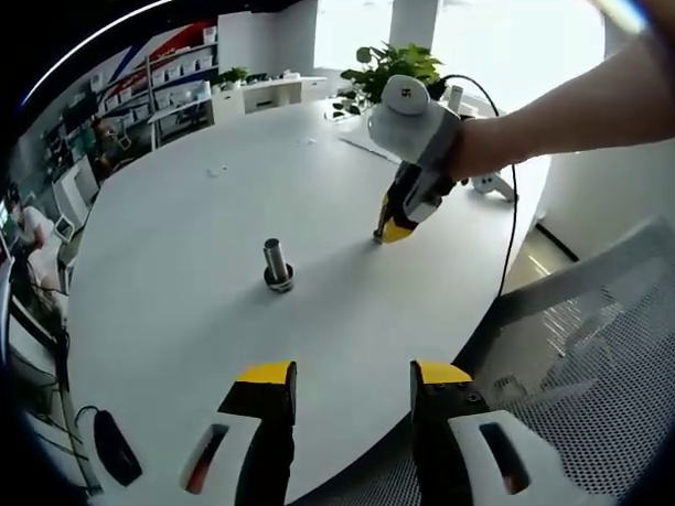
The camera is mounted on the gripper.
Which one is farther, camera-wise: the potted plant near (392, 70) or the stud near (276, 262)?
the potted plant
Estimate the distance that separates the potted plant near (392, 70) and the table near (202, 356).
approximately 98.2 centimetres
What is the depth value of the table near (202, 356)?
approximately 21.2 centimetres
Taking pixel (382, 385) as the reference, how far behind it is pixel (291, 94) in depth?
approximately 276.9 centimetres
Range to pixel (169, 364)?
approximately 19.9 centimetres
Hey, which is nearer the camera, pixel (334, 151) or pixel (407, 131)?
pixel (407, 131)
